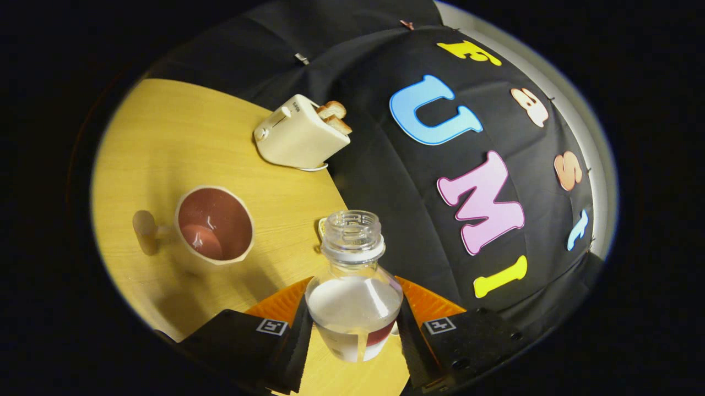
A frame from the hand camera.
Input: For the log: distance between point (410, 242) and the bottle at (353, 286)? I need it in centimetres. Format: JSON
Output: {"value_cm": 57.2}
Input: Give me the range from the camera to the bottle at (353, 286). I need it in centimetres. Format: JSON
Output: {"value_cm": 9.3}
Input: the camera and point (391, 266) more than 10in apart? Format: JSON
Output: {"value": true}
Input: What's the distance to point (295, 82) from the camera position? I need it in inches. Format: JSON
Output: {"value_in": 27.4}
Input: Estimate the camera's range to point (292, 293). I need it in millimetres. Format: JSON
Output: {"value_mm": 106}
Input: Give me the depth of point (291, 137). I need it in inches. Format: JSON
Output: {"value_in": 13.0}
